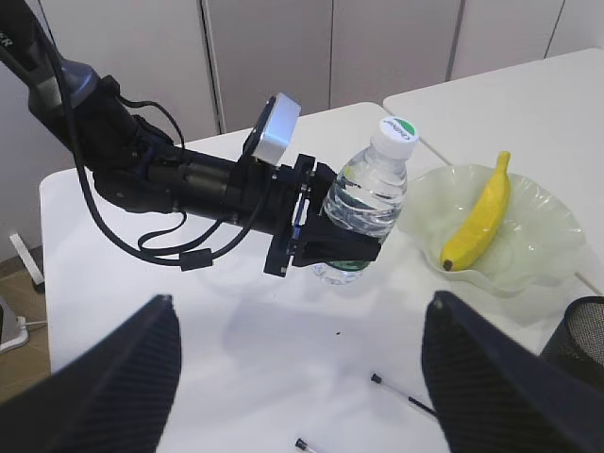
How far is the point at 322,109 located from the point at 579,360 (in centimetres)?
134.0

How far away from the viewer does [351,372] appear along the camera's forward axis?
48.2 cm

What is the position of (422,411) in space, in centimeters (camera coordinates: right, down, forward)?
(11.4, 19.5, 45.1)

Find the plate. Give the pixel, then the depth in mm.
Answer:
(528,274), 561 mm

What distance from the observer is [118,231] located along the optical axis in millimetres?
644

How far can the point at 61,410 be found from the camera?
0.07 m

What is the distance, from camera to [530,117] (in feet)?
2.81

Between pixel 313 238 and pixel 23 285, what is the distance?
151.4cm

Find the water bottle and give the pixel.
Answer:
[365, 203]

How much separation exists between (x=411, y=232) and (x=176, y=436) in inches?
13.89

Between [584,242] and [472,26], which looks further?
[472,26]

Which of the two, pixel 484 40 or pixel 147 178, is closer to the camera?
pixel 147 178

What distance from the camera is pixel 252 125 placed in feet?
5.04

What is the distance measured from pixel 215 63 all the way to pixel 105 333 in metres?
1.00

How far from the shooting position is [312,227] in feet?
1.25

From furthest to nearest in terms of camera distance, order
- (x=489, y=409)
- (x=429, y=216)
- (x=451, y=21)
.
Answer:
(x=451, y=21)
(x=429, y=216)
(x=489, y=409)

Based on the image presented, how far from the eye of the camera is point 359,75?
1585 mm

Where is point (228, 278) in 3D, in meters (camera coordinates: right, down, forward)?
(-0.094, 0.087, 0.577)

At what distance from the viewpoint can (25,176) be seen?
1.35 meters
